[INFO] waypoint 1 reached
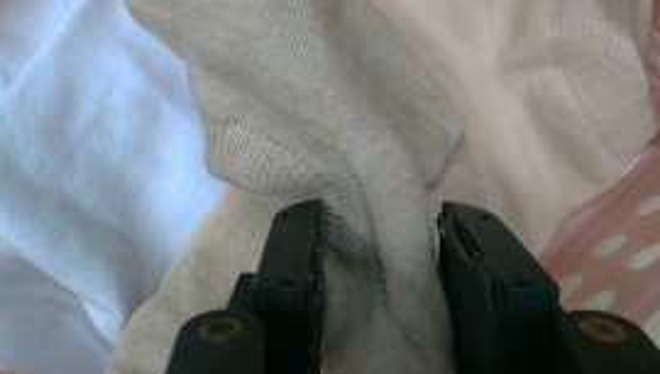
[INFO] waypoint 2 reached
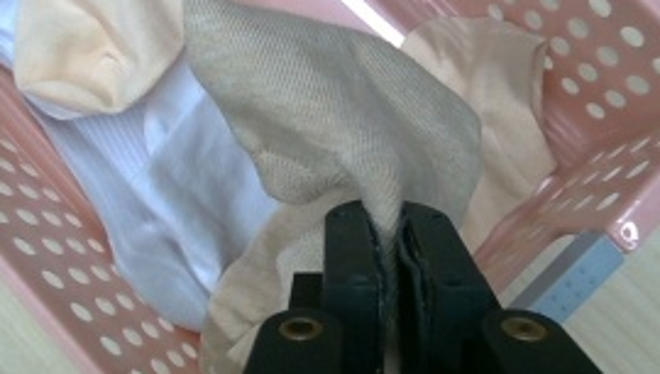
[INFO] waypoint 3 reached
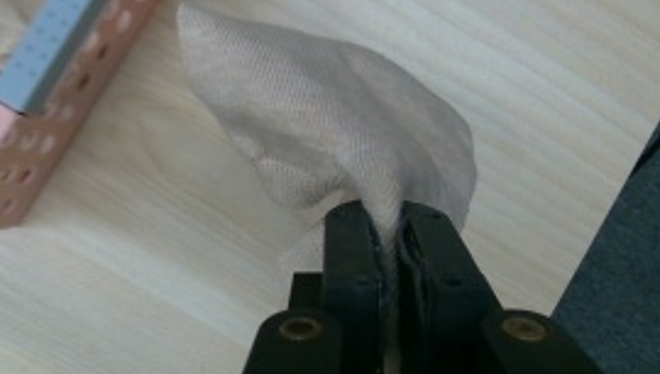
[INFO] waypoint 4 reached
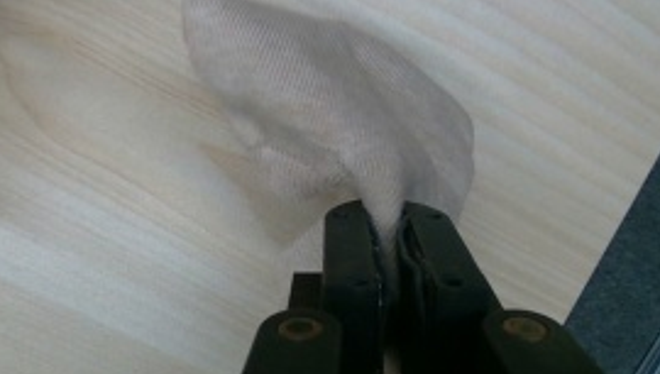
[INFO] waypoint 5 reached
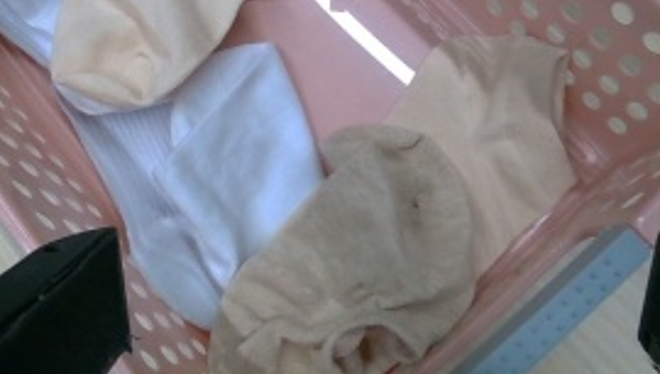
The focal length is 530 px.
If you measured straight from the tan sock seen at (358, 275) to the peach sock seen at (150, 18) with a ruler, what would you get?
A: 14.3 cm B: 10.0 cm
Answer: A: 14.3 cm
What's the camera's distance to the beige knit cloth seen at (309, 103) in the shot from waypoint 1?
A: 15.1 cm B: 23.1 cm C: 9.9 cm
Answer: C: 9.9 cm
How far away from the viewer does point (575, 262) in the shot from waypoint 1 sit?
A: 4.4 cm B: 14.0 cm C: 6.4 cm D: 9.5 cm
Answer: B: 14.0 cm
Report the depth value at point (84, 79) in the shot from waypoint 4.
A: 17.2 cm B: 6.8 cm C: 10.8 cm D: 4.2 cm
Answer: A: 17.2 cm
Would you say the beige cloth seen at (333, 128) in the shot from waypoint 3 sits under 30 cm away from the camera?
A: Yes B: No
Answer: A: Yes
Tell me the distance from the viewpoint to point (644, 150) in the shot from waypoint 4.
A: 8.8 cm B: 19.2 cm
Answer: B: 19.2 cm
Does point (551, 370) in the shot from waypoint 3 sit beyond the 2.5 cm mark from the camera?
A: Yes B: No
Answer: A: Yes
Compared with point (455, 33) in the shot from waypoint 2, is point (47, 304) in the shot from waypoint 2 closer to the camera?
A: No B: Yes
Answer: B: Yes
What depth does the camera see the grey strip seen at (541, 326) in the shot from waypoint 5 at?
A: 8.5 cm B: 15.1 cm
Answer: B: 15.1 cm
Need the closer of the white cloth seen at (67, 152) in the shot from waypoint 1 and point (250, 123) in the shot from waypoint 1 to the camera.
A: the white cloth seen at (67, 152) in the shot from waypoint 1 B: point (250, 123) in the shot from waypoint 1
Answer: B: point (250, 123) in the shot from waypoint 1
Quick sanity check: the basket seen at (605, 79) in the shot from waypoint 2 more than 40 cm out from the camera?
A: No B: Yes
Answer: A: No
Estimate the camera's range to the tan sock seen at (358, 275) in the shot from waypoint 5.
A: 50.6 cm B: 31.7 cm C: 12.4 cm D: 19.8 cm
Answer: D: 19.8 cm
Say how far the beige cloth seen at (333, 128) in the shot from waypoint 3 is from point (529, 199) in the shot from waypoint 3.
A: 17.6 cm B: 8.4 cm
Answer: A: 17.6 cm
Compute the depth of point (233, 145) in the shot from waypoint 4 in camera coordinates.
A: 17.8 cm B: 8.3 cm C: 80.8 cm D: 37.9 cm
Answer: A: 17.8 cm
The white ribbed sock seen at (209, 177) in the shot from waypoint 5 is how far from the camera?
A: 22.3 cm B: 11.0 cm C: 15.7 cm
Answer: A: 22.3 cm
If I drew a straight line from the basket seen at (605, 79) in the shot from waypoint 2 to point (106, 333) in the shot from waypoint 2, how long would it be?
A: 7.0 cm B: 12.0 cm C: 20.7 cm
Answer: C: 20.7 cm
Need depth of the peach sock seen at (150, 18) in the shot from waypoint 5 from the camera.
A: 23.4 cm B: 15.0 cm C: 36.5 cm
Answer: A: 23.4 cm
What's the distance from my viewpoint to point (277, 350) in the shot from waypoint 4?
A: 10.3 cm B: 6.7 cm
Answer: B: 6.7 cm
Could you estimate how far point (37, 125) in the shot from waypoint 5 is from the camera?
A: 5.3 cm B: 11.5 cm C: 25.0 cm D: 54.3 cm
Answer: C: 25.0 cm
